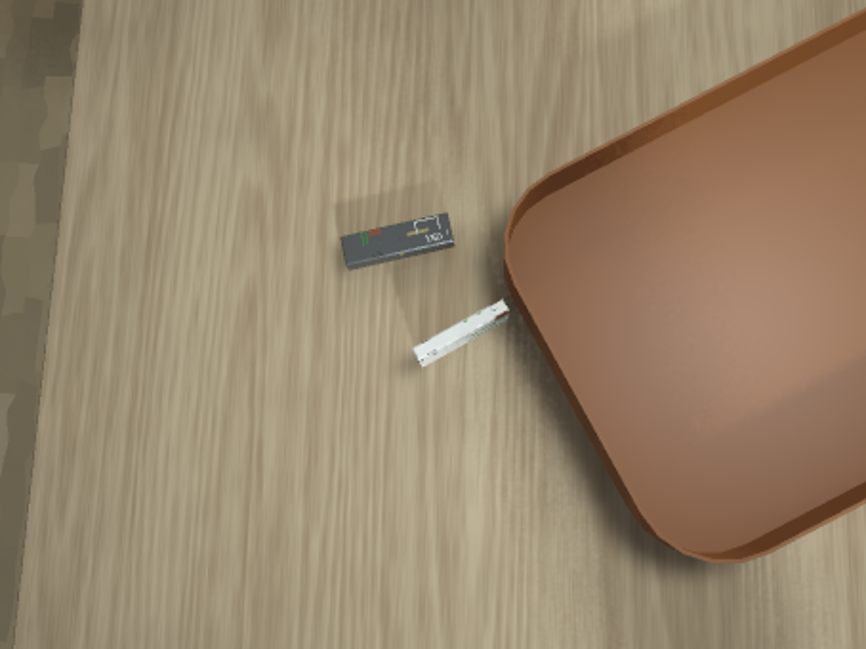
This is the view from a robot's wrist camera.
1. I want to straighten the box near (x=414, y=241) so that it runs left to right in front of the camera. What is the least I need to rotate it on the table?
12°.
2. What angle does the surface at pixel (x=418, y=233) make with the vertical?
90°.
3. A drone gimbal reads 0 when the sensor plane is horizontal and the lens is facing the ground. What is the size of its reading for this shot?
13°.
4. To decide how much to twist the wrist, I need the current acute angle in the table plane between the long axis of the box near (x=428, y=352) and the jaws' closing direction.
28°.
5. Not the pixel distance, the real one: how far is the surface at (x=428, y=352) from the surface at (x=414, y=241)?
6.2 cm.
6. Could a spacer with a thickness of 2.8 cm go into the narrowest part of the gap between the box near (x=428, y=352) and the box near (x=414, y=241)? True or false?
True.
